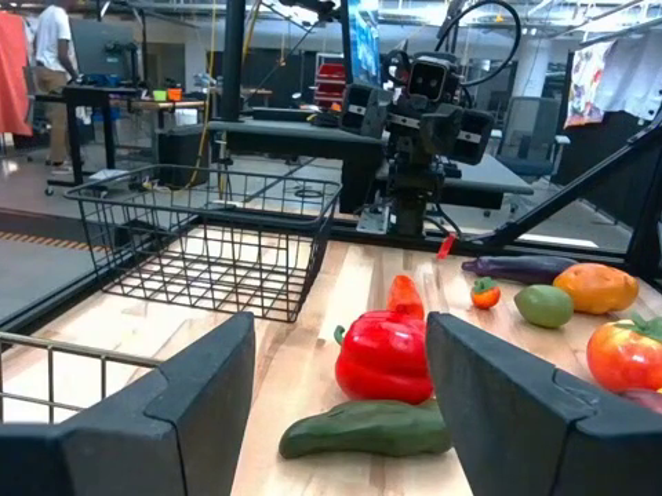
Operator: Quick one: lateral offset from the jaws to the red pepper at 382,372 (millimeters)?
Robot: That's 50 millimeters to the right.
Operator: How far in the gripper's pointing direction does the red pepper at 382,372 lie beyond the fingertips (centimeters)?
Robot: 19.0 centimeters more.
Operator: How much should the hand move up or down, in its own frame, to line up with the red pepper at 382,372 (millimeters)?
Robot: Go 145 millimeters down.
